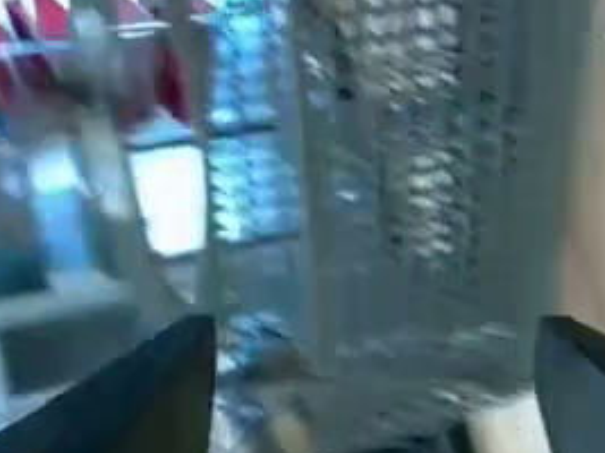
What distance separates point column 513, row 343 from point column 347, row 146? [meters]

Just about 0.152 meters.

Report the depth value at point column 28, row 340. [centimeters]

The camera is 334.3 centimeters from point column 28, row 340.

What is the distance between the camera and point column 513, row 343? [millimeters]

Depth: 374 millimeters.

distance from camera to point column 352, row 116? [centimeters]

Looks like 28.9 centimeters.

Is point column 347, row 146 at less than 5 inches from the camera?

Nope.

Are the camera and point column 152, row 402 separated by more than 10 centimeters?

Nope.

